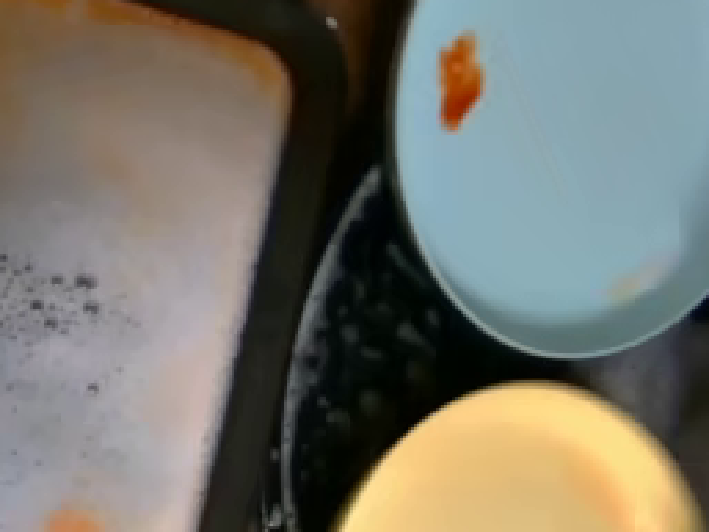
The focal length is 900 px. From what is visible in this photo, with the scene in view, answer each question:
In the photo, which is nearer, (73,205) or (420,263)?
(73,205)

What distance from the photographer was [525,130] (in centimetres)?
36.2

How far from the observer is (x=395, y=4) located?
359 millimetres

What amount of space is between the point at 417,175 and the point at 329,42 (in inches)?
2.29

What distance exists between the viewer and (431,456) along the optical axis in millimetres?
346

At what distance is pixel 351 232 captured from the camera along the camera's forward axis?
0.343 m

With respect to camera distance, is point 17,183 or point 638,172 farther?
point 638,172

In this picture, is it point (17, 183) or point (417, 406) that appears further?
point (417, 406)

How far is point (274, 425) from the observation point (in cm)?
31.9

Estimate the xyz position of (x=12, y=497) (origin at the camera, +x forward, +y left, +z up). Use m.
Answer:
(0.277, 0.112, -0.076)

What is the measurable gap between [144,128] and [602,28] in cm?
18.1

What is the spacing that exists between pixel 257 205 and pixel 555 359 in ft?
0.469

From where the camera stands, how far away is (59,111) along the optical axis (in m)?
0.292

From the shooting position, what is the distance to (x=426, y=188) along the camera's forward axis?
1.117ft

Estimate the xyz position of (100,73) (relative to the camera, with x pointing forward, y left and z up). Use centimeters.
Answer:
(29.9, 8.6, 6.6)

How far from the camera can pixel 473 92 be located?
0.348 meters

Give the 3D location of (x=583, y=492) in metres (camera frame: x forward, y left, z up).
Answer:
(0.384, -0.090, -0.092)

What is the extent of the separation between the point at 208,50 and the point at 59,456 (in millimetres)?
150

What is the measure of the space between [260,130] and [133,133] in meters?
0.047

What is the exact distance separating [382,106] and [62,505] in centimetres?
18.8

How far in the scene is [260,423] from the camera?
0.315 meters
